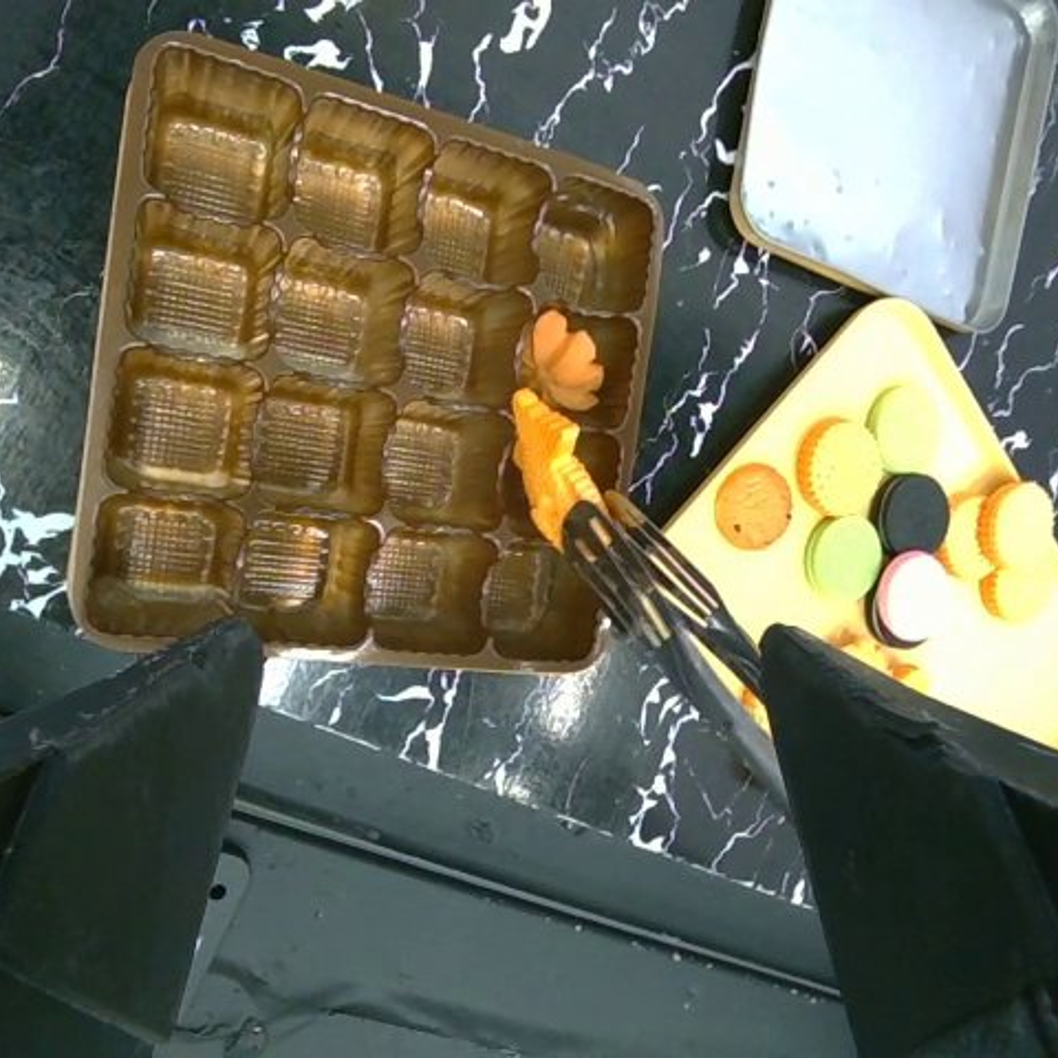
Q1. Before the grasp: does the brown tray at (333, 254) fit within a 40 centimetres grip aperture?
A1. yes

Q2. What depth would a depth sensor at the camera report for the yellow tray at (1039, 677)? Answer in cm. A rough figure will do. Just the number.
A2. 51

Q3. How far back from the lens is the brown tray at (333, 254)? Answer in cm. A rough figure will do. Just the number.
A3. 31

